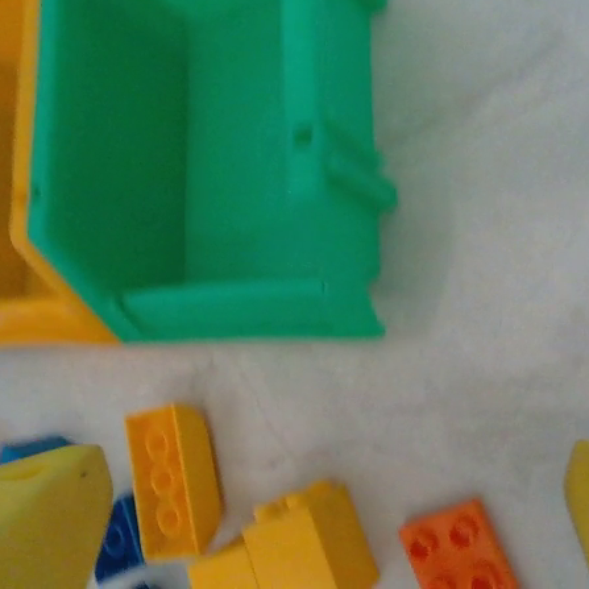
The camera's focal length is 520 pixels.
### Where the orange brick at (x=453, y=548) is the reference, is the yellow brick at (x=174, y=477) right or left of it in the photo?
left

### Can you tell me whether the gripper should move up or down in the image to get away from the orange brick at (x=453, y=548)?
up

